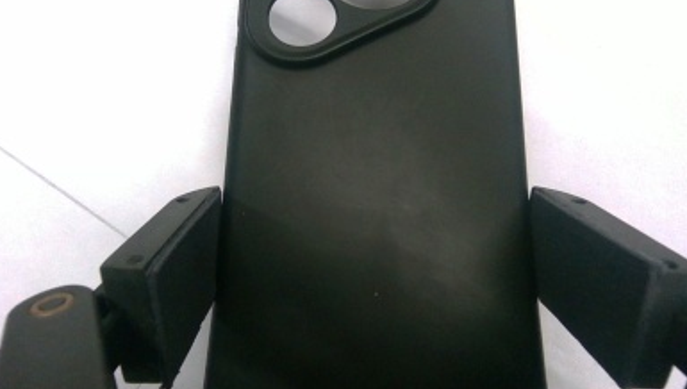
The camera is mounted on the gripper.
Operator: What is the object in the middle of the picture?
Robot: It looks like a phone case with camera holes at the top.
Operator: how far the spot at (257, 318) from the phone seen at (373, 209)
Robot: Approx. 3 cm
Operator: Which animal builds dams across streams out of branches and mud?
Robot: The beaver.
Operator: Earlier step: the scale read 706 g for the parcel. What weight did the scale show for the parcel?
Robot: The scale showed 706 g.
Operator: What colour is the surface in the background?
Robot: The surface is white.
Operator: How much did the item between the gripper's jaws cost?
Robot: Can't tell from the photo.
